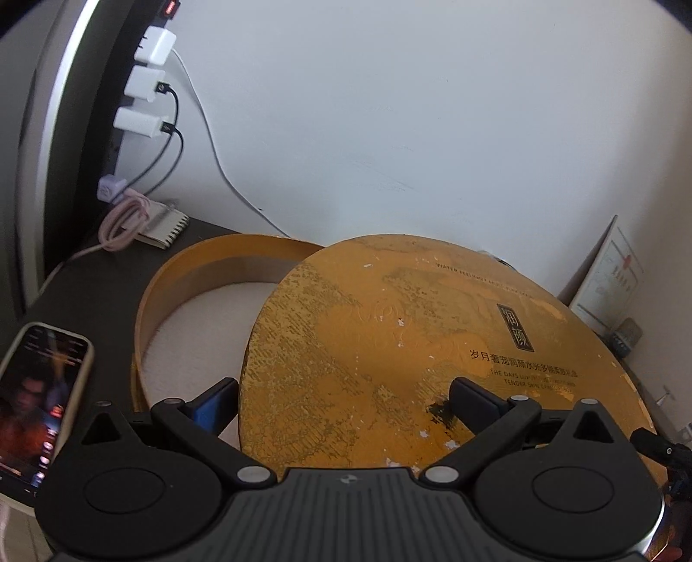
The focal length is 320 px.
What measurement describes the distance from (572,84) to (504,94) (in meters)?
0.187

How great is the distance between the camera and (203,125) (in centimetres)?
39.0

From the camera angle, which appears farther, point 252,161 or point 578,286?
point 578,286

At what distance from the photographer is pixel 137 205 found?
33.3 cm

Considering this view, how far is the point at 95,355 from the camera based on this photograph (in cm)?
21.0

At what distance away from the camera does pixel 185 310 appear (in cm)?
28.6

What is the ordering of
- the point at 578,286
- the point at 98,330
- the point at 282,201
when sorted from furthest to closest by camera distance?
1. the point at 578,286
2. the point at 282,201
3. the point at 98,330

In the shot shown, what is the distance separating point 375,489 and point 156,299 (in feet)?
0.746

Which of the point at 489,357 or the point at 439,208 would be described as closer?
the point at 489,357

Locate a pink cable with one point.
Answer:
(126, 216)

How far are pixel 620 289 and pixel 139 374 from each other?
3.687 ft

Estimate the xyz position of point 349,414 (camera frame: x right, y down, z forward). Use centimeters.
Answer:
(-0.1, 4.6, 12.8)

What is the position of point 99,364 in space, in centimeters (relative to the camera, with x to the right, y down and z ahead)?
(-21.2, 5.1, 20.7)

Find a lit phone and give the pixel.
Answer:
(39, 389)

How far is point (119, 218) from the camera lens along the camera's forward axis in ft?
1.090

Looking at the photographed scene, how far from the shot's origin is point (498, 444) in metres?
0.070

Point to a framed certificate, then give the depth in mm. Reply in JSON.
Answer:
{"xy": [606, 281], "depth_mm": 701}

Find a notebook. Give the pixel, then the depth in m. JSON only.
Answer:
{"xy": [162, 225], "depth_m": 0.387}

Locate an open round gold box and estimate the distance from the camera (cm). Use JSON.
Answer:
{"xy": [208, 264], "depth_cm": 28.9}

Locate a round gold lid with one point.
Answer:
(411, 346)

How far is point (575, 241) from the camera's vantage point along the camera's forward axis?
640 mm

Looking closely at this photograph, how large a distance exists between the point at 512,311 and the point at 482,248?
42.9 centimetres

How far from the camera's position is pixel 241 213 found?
0.489 metres
